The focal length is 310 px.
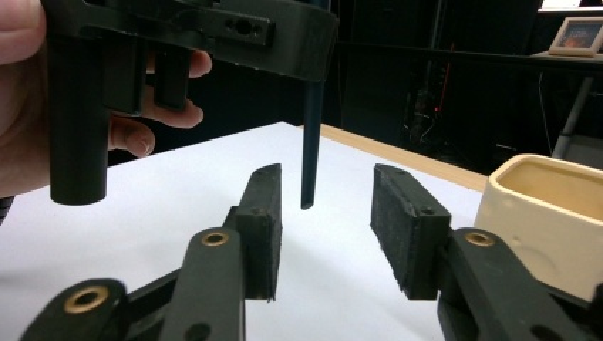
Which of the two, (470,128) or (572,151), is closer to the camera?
(572,151)

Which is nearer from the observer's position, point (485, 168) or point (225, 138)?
point (225, 138)

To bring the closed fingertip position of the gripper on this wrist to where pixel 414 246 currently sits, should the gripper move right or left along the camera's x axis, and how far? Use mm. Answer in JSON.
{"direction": "right", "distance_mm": 19}

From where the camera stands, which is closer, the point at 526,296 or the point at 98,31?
the point at 526,296

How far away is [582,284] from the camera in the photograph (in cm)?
17.8

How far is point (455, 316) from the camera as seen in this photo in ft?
0.22

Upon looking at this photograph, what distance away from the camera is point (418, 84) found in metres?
1.89

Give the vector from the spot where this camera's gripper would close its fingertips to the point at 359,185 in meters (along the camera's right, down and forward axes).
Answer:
(0.072, 0.015, 0.314)

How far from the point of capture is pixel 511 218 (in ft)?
0.64

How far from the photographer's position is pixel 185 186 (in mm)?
426

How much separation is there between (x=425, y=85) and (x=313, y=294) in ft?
6.37

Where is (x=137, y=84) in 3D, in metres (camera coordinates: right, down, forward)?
(-0.063, -0.033, 0.118)

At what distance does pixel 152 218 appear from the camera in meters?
0.36

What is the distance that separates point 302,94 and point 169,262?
1484 mm

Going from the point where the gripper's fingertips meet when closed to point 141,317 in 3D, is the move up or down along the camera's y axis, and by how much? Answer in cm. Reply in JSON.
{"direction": "down", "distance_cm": 2.2}

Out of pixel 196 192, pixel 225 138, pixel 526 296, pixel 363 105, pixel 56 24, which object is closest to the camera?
pixel 526 296

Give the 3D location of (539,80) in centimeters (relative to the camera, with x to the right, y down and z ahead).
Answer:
(123.0, -46.1, 157.7)

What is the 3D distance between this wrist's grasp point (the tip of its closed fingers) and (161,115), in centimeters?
9.6

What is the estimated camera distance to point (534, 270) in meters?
0.20

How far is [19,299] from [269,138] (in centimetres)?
41.0

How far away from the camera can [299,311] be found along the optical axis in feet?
0.80

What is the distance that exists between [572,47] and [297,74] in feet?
4.27

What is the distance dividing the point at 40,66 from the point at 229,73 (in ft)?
4.24

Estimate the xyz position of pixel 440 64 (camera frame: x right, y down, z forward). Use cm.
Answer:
(85.6, -64.6, 188.6)

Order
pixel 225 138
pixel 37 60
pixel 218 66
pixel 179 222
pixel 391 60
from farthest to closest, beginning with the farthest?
1. pixel 391 60
2. pixel 218 66
3. pixel 225 138
4. pixel 179 222
5. pixel 37 60

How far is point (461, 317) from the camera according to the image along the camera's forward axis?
0.221ft

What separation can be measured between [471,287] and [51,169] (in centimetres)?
17.8
